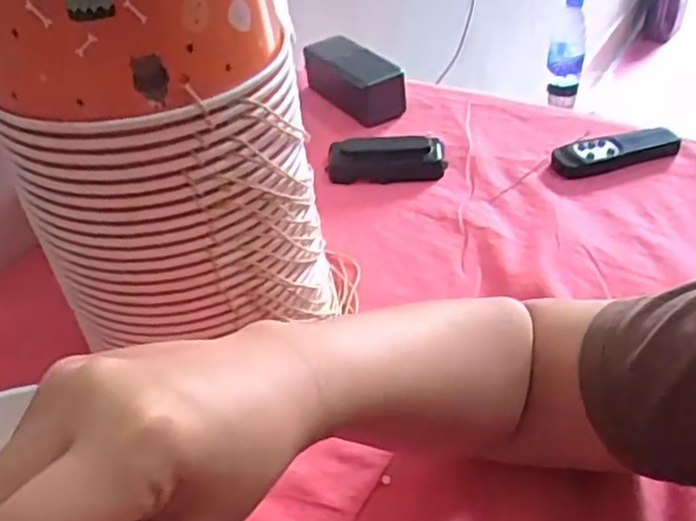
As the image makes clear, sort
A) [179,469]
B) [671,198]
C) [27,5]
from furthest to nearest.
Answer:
1. [671,198]
2. [27,5]
3. [179,469]

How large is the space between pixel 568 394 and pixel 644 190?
1.013 ft

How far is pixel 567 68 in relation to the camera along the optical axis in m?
1.37

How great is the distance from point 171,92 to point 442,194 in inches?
13.97

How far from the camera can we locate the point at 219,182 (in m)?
0.34

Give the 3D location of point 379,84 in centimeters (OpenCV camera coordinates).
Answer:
(3.2, -18.2, 71.8)

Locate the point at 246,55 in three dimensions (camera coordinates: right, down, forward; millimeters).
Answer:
(-48, -97, 331)

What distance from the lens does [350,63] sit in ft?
2.38

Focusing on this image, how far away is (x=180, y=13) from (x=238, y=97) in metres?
0.05

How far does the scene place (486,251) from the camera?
55.6 centimetres

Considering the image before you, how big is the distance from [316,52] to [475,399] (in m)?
0.51

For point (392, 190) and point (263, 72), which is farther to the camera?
point (392, 190)

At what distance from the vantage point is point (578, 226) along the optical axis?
1.849 feet

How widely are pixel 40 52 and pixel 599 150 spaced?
49.2 centimetres

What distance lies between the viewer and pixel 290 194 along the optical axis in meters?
0.39

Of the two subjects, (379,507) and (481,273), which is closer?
(379,507)

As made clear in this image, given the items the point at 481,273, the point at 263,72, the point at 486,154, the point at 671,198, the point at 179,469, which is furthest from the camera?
the point at 486,154

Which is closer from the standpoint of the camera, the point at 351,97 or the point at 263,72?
the point at 263,72

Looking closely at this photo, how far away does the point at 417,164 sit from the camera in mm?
644

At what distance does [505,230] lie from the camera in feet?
1.87

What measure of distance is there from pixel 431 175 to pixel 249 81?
1.123 feet

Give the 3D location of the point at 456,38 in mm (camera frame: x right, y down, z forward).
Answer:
(280, -576, 1806)

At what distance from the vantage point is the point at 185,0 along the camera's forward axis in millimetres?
295
